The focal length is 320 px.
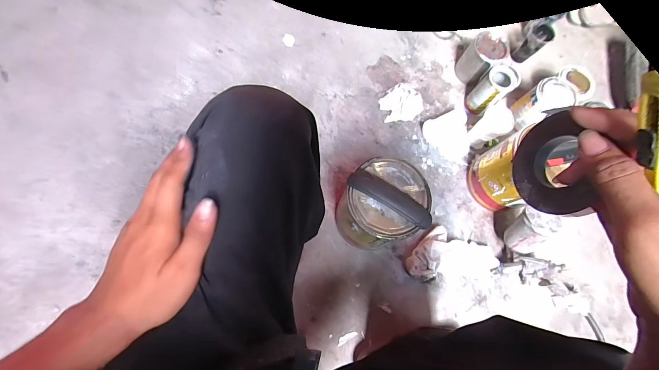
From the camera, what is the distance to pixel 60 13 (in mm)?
871

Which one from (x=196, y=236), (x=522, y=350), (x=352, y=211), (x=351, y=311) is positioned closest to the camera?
(x=196, y=236)

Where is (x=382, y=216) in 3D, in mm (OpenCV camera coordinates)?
(102, 62, 608)

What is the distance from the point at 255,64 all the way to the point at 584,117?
33.18 inches

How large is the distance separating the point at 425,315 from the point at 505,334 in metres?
0.444

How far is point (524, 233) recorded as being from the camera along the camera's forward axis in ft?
2.409

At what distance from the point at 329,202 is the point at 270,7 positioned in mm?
624

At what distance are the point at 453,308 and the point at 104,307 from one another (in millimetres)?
740

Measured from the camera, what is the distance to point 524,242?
743mm

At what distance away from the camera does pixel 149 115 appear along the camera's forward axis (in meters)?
0.843

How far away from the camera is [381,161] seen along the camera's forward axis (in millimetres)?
636

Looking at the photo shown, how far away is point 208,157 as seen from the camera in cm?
28.9

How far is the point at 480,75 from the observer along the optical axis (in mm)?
912

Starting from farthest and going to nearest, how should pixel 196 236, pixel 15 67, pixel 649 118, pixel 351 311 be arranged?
pixel 15 67
pixel 351 311
pixel 196 236
pixel 649 118

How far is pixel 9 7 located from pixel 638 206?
130.9 cm

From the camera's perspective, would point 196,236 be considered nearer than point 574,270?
Yes

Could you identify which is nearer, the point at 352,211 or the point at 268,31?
the point at 352,211

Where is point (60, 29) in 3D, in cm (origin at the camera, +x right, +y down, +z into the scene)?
(-72.4, -42.0, 86.3)

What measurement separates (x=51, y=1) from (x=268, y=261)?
1.066m

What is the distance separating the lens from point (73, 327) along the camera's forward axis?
0.248m

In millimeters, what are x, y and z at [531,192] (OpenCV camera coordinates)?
(161, 6, 250)

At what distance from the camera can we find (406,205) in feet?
1.988

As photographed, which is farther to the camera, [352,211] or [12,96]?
[12,96]
